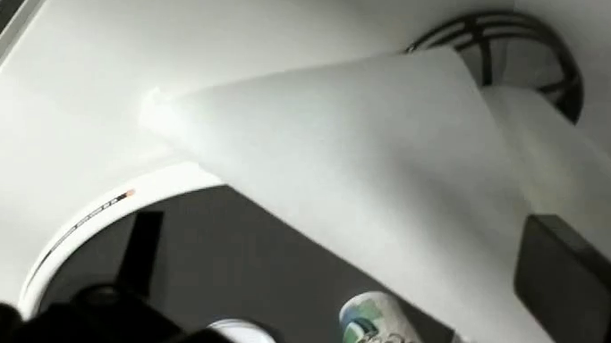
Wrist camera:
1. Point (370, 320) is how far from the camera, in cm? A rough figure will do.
61
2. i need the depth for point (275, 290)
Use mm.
617
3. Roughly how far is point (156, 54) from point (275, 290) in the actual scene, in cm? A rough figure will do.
25
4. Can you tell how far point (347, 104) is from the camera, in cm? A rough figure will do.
41
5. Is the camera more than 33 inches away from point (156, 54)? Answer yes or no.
No.
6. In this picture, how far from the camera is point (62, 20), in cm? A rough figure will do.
46
